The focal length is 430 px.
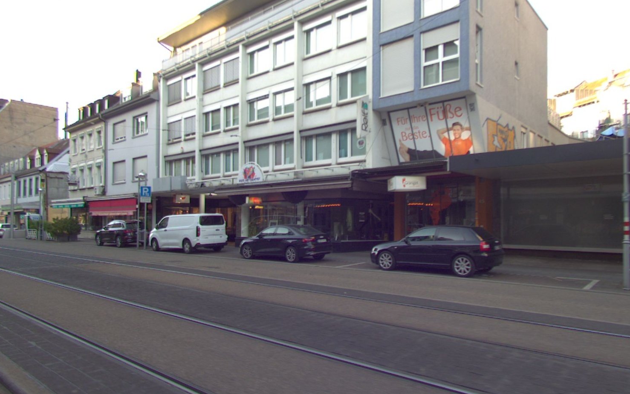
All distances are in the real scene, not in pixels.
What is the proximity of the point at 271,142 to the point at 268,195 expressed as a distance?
9.36ft

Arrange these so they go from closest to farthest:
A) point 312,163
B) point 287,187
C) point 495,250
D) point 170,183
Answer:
point 495,250 < point 287,187 < point 312,163 < point 170,183

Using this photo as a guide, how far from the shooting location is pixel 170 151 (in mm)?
30710

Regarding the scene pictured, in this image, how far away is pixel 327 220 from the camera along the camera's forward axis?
101 ft

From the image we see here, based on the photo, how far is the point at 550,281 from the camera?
10920 millimetres

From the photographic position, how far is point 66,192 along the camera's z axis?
49.6 m

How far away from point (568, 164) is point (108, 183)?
113 ft

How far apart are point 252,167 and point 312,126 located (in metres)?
3.77

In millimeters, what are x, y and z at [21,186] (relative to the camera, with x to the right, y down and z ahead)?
(-36658, -1295, 52923)

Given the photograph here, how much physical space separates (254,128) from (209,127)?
15.1ft

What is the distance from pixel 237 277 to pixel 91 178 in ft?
110

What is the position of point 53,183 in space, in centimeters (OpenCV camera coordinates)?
(-3002, -146, 4857)

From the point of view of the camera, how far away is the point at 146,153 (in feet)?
106

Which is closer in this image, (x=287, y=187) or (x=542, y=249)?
(x=542, y=249)

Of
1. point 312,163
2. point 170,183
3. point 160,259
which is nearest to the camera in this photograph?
point 160,259

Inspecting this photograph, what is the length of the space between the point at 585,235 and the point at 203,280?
13890 millimetres

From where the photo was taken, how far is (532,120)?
2278 centimetres

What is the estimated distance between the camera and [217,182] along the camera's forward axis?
26.6 m

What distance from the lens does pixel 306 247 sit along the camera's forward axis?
52.2 ft

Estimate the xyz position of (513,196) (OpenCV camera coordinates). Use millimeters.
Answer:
(8147, 1, 17518)

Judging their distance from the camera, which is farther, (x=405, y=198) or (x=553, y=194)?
(x=405, y=198)

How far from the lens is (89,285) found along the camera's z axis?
925cm
